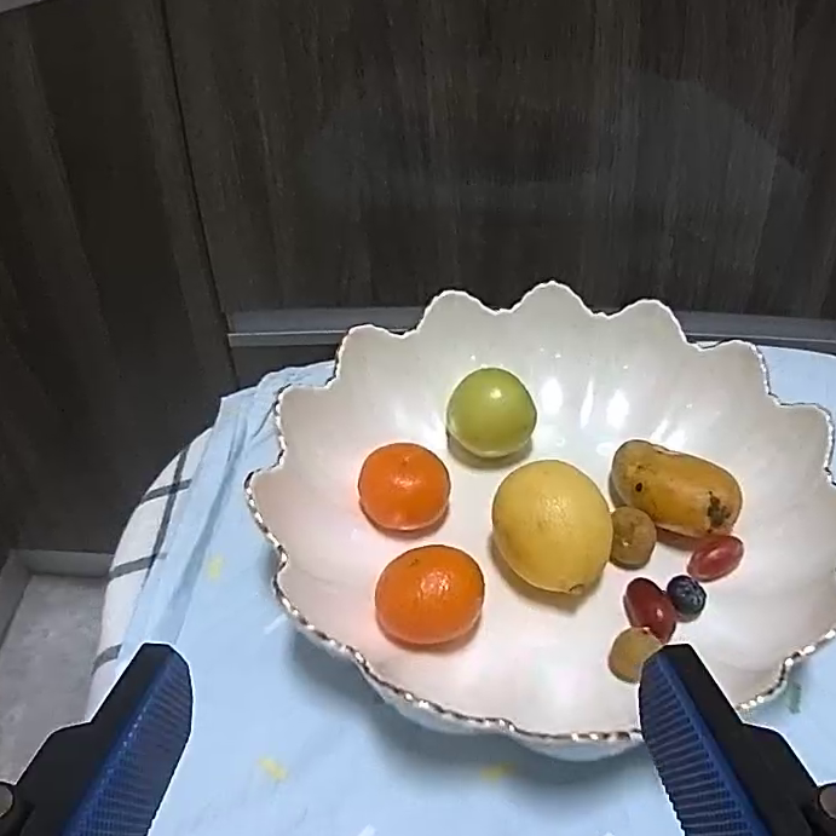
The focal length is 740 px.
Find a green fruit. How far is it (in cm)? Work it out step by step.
Pixel: (494, 416)
Edges: (491, 367), (491, 457)
Span in the image = 457 - 367 = 90 px
True span ≈ 4.8 cm
Distance = focal length · true span / span in the image = 740 · 4.8 / 90 = 39.5 cm
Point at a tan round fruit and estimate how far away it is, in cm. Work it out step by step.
Pixel: (547, 514)
Edges: (551, 460), (551, 592)
Span in the image = 592 - 460 = 132 px
True span ≈ 5.9 cm
Distance = focal length · true span / span in the image = 740 · 5.9 / 132 = 33.1 cm
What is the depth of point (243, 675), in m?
0.320
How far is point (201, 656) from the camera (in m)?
0.327
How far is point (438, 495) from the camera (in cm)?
36.5
